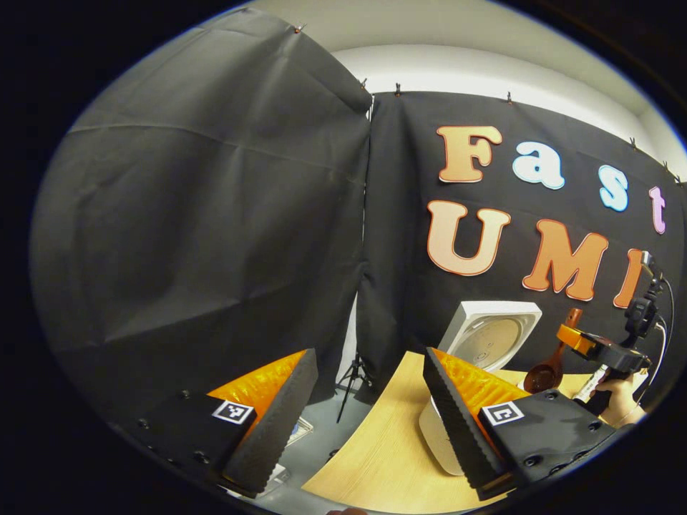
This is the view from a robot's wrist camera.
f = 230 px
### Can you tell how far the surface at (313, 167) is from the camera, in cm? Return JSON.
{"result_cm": 73.2}

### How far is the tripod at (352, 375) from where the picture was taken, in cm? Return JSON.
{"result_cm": 133.9}

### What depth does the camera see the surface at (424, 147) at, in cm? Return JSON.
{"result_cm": 96.1}

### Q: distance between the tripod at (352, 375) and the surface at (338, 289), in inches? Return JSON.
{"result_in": 31.2}

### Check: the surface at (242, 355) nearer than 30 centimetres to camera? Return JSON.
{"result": false}

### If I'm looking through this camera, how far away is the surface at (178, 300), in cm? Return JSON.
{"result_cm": 36.7}

